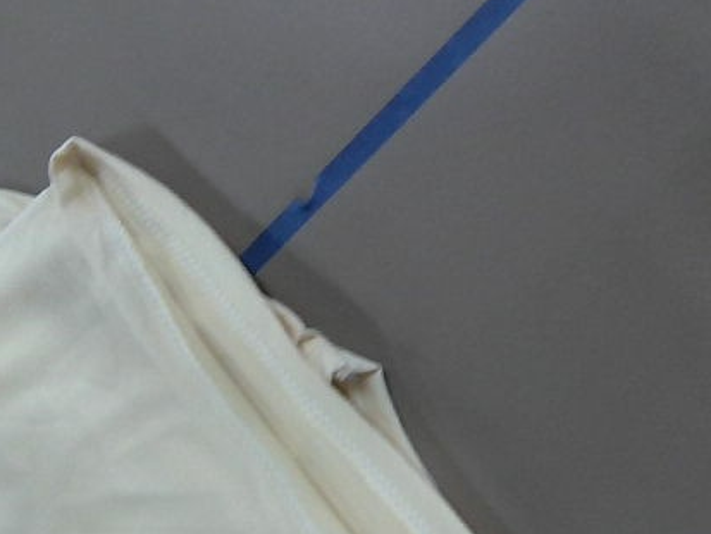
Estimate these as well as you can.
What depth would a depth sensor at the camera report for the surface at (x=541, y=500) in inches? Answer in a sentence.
The scene depth at the surface at (x=541, y=500) is 11.3 in.
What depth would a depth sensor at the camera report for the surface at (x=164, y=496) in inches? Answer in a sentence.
The z-distance from the camera to the surface at (x=164, y=496) is 12.9 in.
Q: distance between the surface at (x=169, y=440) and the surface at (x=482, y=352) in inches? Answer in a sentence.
In the real scene, the surface at (x=169, y=440) and the surface at (x=482, y=352) are separated by 5.2 in, point to point.
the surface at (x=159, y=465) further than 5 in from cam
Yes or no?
Yes.
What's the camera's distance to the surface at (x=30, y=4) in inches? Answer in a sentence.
In camera coordinates, the surface at (x=30, y=4) has a depth of 13.8 in.
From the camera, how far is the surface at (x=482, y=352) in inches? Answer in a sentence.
From the viewpoint of this photo, the surface at (x=482, y=352) is 11.4 in away.
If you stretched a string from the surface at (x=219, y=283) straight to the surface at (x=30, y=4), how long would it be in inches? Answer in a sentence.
Going straight from the surface at (x=219, y=283) to the surface at (x=30, y=4) covers 6.3 in.
